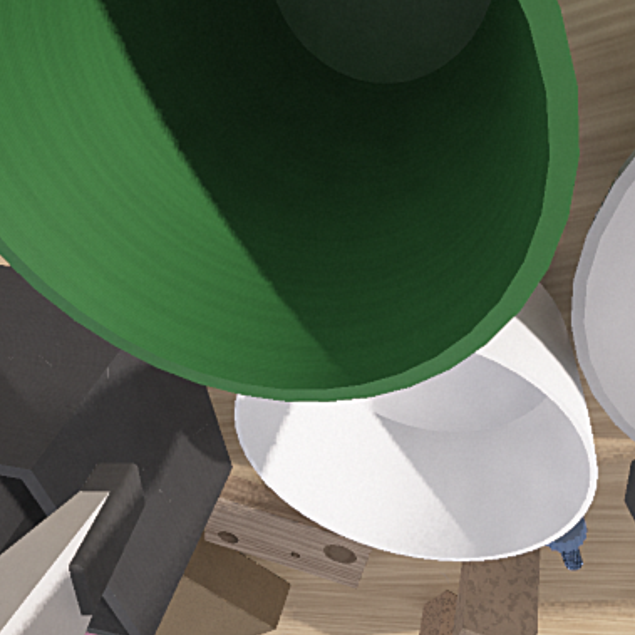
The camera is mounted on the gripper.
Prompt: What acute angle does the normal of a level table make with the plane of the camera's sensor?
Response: 45 degrees

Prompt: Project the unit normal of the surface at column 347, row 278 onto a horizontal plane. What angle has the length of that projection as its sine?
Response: 83 degrees

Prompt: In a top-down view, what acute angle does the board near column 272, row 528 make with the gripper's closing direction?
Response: 12 degrees

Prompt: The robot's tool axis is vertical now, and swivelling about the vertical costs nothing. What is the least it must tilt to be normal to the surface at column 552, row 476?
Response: 82 degrees

